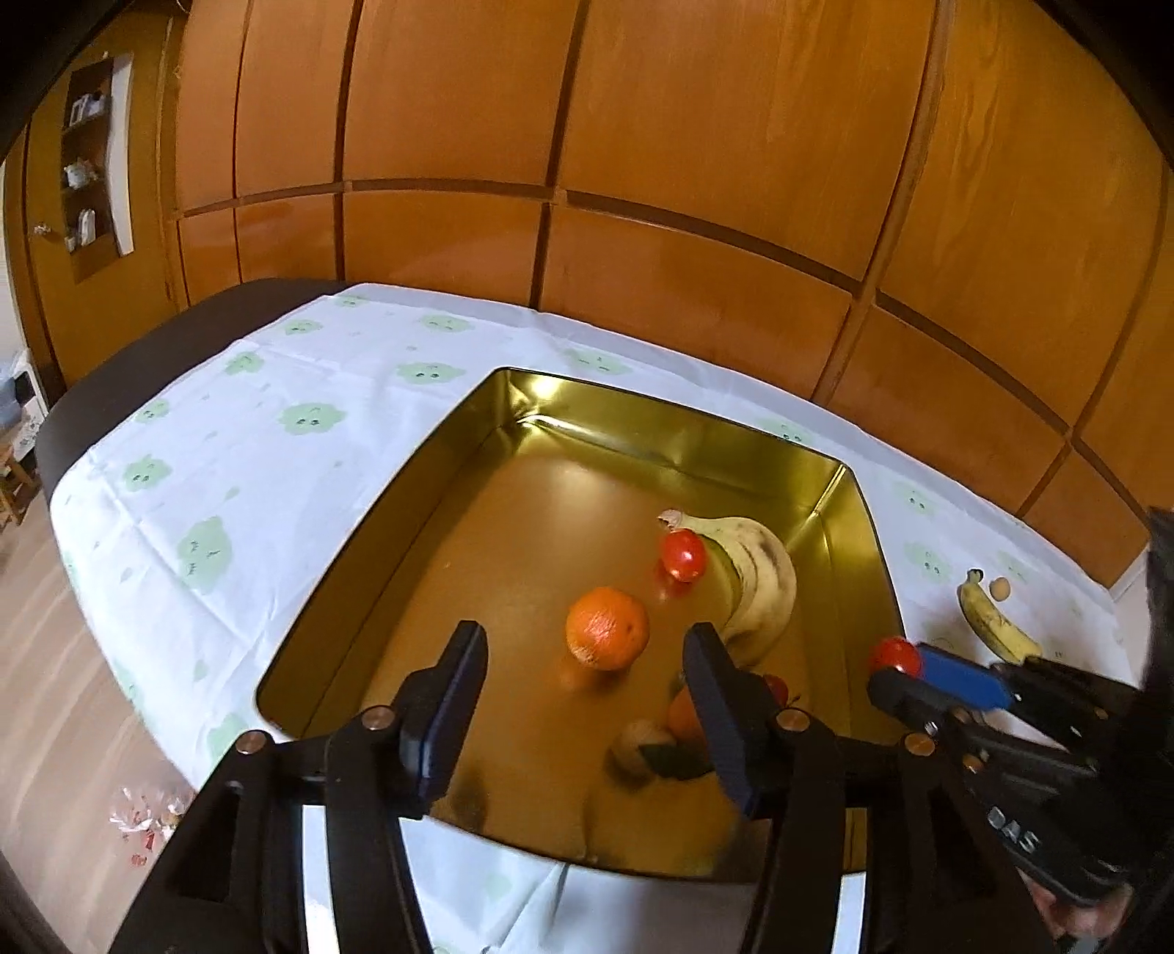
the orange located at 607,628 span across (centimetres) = 4
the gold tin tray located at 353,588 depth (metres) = 0.19
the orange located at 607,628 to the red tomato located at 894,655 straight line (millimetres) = 127
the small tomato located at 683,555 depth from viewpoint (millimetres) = 244
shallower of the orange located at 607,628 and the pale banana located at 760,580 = orange
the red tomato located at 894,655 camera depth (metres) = 0.15
